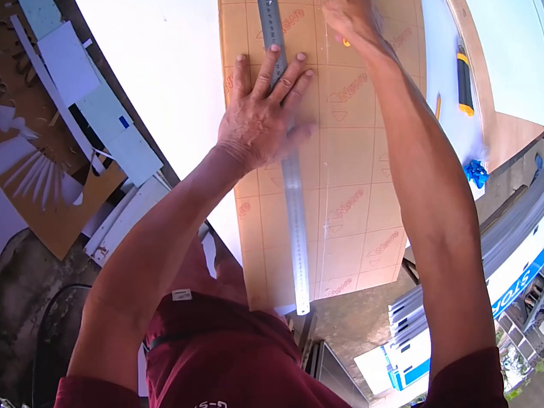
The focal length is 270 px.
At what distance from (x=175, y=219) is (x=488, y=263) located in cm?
79.1

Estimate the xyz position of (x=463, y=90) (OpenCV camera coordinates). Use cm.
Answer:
(38.0, -23.7, 39.0)

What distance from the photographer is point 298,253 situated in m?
0.47

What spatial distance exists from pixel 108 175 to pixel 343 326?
1802mm

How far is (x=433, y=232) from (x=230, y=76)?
30.9 centimetres

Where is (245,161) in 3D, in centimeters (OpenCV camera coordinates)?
(-3.4, -5.4, 33.7)

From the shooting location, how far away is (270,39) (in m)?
0.32

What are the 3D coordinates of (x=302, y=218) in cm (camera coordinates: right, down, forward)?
(5.1, 2.4, 44.3)

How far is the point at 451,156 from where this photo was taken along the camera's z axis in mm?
208

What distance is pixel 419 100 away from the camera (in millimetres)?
228

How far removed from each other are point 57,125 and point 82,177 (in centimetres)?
26.5

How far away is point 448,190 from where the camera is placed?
0.21m

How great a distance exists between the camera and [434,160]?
214mm

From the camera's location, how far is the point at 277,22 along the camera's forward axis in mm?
308

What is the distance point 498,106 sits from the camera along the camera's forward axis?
1.801 ft

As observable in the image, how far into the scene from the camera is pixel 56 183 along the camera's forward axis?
74.9 cm

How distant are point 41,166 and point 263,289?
0.91 m
